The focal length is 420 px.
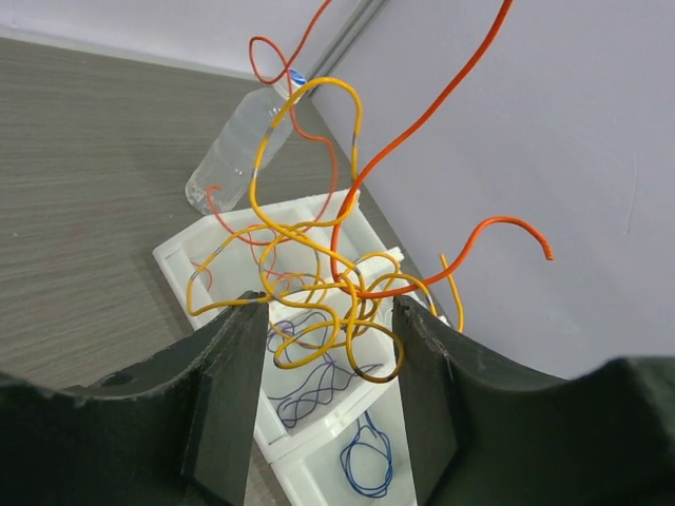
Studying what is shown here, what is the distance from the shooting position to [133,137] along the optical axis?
523 millimetres

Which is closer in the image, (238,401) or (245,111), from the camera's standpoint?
(238,401)

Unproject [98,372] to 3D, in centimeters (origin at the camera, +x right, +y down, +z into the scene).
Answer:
(-21.1, 10.3, 36.0)

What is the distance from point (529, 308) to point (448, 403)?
2.345ft

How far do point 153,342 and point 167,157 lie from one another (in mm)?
257

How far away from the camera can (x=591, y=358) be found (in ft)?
2.237

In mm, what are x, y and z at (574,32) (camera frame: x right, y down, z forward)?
(352, -334, 612)

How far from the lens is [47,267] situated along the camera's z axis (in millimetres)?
379

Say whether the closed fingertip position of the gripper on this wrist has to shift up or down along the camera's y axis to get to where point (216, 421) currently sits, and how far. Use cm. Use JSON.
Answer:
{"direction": "down", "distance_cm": 1.9}

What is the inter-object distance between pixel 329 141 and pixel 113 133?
0.416 m

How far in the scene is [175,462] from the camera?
0.070 m

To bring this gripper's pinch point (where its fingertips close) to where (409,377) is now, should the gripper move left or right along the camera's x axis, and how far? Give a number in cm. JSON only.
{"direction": "right", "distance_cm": 2.6}

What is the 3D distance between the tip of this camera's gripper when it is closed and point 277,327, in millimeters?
357

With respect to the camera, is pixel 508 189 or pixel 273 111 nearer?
pixel 273 111

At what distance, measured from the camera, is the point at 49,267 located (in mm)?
380

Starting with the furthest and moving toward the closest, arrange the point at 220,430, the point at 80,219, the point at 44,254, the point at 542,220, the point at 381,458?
the point at 542,220, the point at 381,458, the point at 80,219, the point at 44,254, the point at 220,430

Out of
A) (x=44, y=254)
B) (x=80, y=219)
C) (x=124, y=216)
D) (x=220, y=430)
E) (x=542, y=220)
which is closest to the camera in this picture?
(x=220, y=430)

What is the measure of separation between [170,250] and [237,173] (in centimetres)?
11.9

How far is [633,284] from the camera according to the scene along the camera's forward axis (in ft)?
2.052

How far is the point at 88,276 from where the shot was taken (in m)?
0.398

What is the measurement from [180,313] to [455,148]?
1.826 feet

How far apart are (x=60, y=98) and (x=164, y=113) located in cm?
12.7

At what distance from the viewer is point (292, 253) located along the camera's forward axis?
0.551 meters

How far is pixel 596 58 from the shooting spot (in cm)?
60.2

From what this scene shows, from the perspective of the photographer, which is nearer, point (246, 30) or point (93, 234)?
point (93, 234)

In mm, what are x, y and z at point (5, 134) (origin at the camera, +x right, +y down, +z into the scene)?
(-342, -124, 421)

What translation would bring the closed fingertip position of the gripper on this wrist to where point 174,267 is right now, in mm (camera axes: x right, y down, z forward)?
(-163, -6, 270)
